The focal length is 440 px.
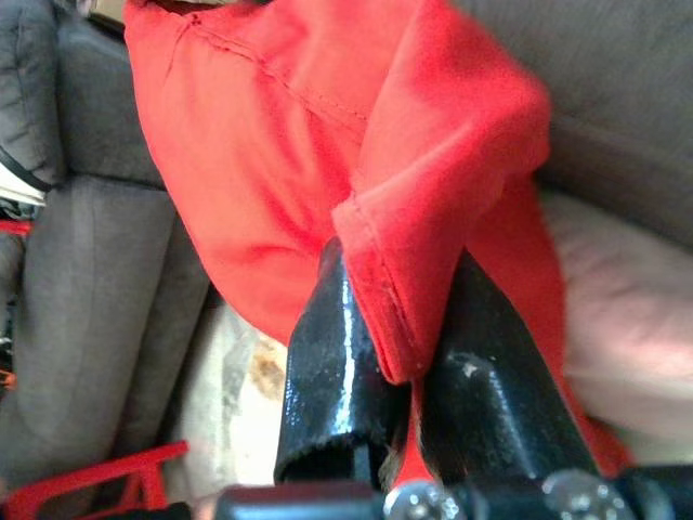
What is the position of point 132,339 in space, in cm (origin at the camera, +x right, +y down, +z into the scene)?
(-45.9, 17.8, 93.6)

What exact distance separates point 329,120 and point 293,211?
0.03m

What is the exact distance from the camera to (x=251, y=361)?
1052 millimetres

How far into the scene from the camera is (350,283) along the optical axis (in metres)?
0.06

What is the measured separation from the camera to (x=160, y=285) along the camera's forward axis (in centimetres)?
93.0

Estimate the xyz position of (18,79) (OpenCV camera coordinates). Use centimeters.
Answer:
(-52.9, -28.8, 70.3)

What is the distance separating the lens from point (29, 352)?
95.8 centimetres

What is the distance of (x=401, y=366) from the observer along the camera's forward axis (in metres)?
0.06

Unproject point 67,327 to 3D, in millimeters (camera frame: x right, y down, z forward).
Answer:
(-574, 146, 896)

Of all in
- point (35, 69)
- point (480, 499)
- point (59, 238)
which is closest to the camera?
point (480, 499)

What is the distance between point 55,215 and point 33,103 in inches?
7.88

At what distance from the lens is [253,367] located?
1036mm

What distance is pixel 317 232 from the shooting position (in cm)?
11.6

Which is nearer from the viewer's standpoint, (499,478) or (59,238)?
(499,478)

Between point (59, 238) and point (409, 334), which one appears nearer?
point (409, 334)

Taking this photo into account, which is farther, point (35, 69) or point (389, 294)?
point (35, 69)

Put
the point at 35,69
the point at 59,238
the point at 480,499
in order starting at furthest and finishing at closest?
the point at 59,238 → the point at 35,69 → the point at 480,499

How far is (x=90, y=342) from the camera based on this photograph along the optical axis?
90.1cm

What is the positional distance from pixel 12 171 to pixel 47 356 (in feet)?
1.35

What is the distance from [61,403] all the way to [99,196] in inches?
18.94

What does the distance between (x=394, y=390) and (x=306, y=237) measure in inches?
2.68

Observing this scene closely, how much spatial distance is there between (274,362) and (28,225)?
1.968 ft

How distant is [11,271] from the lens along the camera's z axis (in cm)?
94.8
